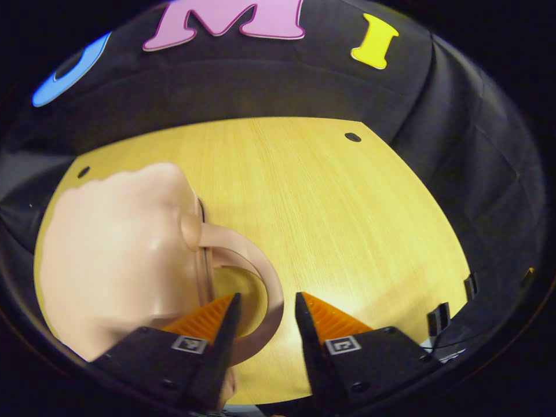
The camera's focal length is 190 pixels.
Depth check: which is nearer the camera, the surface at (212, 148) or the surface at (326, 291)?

the surface at (326, 291)

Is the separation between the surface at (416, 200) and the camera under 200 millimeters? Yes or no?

no

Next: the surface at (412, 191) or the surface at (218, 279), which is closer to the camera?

the surface at (218, 279)

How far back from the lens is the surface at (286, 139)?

427 millimeters

